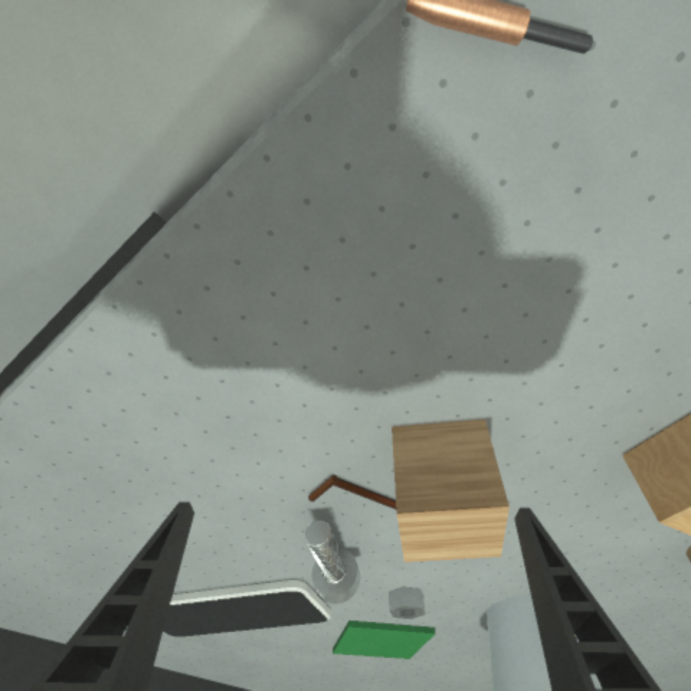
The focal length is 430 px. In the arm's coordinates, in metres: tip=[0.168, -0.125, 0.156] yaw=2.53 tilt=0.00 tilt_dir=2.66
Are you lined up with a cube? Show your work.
Cube: pixel (448, 491)
Spot straight below the gripper: (358, 346)
Gap right in the image ~ 0.039 m
Gap up in the image ~ -0.047 m
Image right, in the arm's axes = (cos(yaw), sin(yaw)) = (cos(2.53), sin(2.53)) = (-0.819, 0.574)
Image up, in the arm's axes = (-sin(yaw), cos(yaw)) = (-0.574, -0.819)
Move = gap right * image right + gap up * image up = 0.039 * (-0.819, 0.574) + (-0.047) * (-0.574, -0.819) = (-0.005, 0.061) m
Goal = tip + move = (0.168, -0.125) + (-0.005, 0.061) = (0.163, -0.064) m
Length of the move = sqrt((-0.005)**2 + 0.061**2) = 0.061 m
Lined up (within 0.02 m)? 0.061 >= 0.02, so no
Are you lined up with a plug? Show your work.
Plug: pixel (497, 23)
Spot straight below the gripper: (358, 346)
Gap right in the image ~ 0.031 m
Gap up in the image ~ 0.107 m
Image right, in the arm's axes = (cos(yaw), sin(yaw)) = (cos(2.53), sin(2.53)) = (-0.819, 0.574)
Image up, in the arm's axes = (-sin(yaw), cos(yaw)) = (-0.574, -0.819)
Move = gap right * image right + gap up * image up = 0.031 * (-0.819, 0.574) + 0.107 * (-0.574, -0.819) = (-0.087, -0.070) m
Goal = tip + move = (0.168, -0.125) + (-0.087, -0.070) = (0.081, -0.195) m
Length of the move = sqrt((-0.087)**2 + (-0.070)**2) = 0.112 m
Lined up (within 0.02 m)? 0.112 >= 0.02, so no
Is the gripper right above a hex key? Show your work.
Hex key: pixel (353, 490)
Spot straight below the gripper: (358, 346)
Gap right in the image ~ -0.002 m
Gap up in the image ~ -0.100 m
Image right, in the arm's axes = (cos(yaw), sin(yaw)) = (cos(2.53), sin(2.53)) = (-0.819, 0.574)
Image up, in the arm's axes = (-sin(yaw), cos(yaw)) = (-0.574, -0.819)
Move = gap right * image right + gap up * image up = -0.002 * (-0.819, 0.574) + (-0.100) * (-0.574, -0.819) = (0.059, 0.081) m
Goal = tip + move = (0.168, -0.125) + (0.059, 0.081) = (0.227, -0.044) m
Length of the move = sqrt(0.059**2 + 0.081**2) = 0.100 m
Lined up (within 0.02 m)? 0.100 >= 0.02, so no
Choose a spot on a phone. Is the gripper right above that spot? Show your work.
Phone: pixel (245, 608)
Spot straight below the gripper: (358, 346)
Gap right in the image ~ -0.086 m
Gap up in the image ~ -0.267 m
Image right, in the arm's axes = (cos(yaw), sin(yaw)) = (cos(2.53), sin(2.53)) = (-0.819, 0.574)
Image up, in the arm's axes = (-sin(yaw), cos(yaw)) = (-0.574, -0.819)
Move = gap right * image right + gap up * image up = -0.086 * (-0.819, 0.574) + (-0.267) * (-0.574, -0.819) = (0.224, 0.169) m
Goal = tip + move = (0.168, -0.125) + (0.224, 0.169) = (0.392, 0.044) m
Length of the move = sqrt(0.224**2 + 0.169**2) = 0.281 m
Lined up (within 0.02 m)? 0.281 >= 0.02, so no
